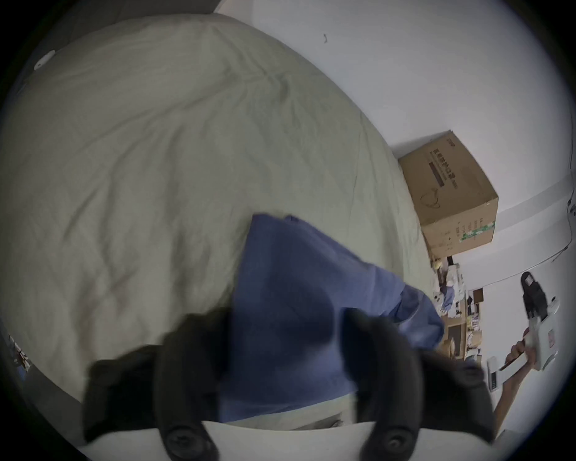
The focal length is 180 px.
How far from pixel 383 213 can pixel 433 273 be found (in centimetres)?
74.4

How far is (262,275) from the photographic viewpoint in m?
0.126

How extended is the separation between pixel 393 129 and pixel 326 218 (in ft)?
3.737

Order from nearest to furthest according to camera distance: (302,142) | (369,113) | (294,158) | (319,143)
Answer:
1. (294,158)
2. (302,142)
3. (319,143)
4. (369,113)

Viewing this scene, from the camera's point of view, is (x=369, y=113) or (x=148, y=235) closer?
(x=148, y=235)

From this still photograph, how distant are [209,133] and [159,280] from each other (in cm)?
13.1

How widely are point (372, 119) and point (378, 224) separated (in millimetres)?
953

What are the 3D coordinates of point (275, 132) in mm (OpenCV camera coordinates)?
(-17, -124, 199)

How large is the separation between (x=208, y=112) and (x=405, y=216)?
626 millimetres

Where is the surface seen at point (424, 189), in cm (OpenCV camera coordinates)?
(79.6, -24.6, 80.6)

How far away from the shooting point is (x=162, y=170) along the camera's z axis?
0.338 ft

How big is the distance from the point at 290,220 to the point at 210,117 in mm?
134

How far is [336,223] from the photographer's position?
0.712 feet

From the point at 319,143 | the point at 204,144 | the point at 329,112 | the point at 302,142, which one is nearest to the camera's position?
the point at 204,144

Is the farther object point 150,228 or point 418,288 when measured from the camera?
point 418,288

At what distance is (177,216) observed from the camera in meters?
0.103

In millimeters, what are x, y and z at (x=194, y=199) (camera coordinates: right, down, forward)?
(-67, -22, 114)

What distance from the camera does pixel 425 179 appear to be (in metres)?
0.816

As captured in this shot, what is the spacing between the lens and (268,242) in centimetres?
13.7

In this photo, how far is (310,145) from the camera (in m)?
0.242

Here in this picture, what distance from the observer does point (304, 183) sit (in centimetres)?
20.1

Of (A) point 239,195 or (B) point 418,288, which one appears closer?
(A) point 239,195

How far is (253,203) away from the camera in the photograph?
5.77 inches
